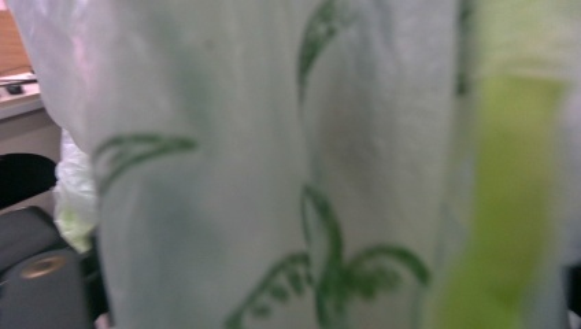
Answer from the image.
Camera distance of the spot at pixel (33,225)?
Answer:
Roughly 1025 millimeters from the viewpoint.
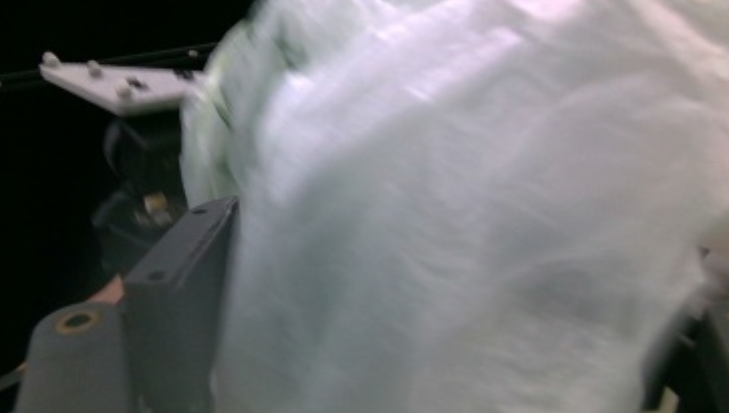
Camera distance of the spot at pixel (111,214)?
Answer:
Roughly 178 millimeters from the viewpoint.
